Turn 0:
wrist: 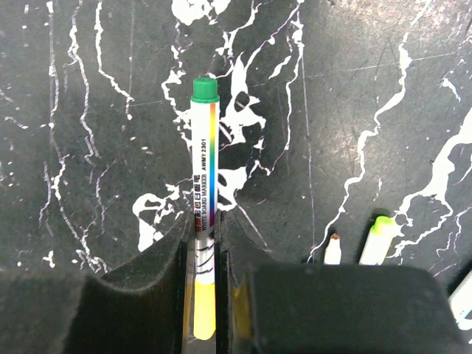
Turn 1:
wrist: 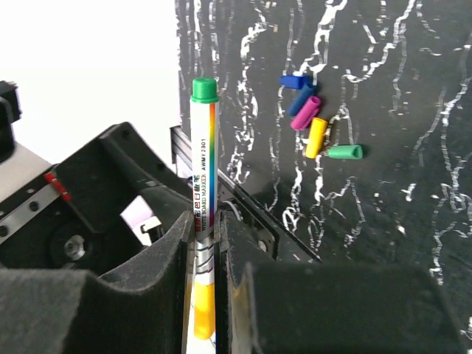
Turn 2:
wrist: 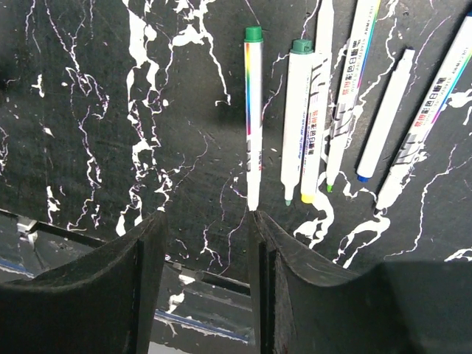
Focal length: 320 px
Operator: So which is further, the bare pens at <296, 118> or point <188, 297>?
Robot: Point <188, 297>.
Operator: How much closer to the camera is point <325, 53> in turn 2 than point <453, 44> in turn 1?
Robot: 0.028 metres.
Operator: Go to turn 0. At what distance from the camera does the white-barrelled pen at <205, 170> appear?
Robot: 0.129 metres.
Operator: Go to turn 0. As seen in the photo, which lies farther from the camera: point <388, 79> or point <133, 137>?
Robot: Point <133, 137>.
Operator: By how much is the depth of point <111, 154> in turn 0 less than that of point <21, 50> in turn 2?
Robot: 0.034 metres.
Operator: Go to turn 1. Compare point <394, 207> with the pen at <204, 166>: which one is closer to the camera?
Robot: The pen at <204, 166>.
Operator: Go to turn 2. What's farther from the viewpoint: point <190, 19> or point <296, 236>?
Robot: Point <296, 236>.
